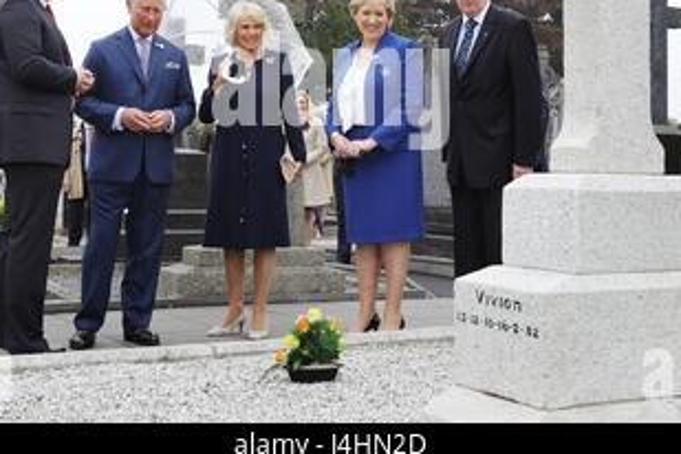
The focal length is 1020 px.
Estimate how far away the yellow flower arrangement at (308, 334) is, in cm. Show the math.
Edge pixels: (275, 353), (342, 352)
True size ≈ 30.3 cm
Size in the image = √((342 − 275)² + (353 − 352)²) = 67 px
Distance = focal length × true size ÷ size in the image = 1020 × 30.3 ÷ 67 = 461.3 cm
